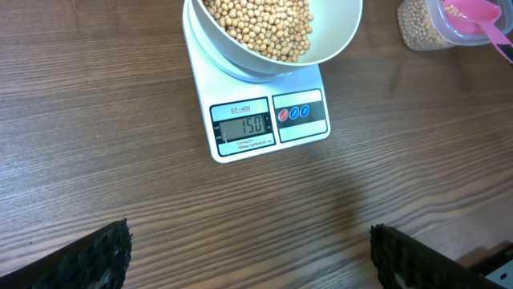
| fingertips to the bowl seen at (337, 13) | 0.260 m |
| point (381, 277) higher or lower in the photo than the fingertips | lower |
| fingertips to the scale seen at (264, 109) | 0.211 m |
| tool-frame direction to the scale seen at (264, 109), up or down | down |
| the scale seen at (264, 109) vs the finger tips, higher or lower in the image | higher |
